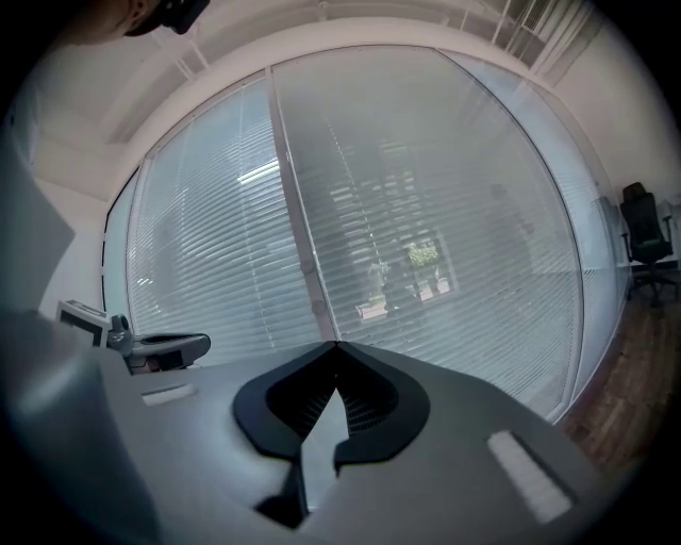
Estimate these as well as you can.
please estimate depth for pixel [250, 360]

34.2 cm.

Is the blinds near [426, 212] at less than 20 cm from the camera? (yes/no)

No.

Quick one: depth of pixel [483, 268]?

28.9 cm.

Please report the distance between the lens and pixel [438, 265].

30.3 cm.

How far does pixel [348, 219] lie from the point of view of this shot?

33.0 cm.

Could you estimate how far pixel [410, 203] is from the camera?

31.6 cm.

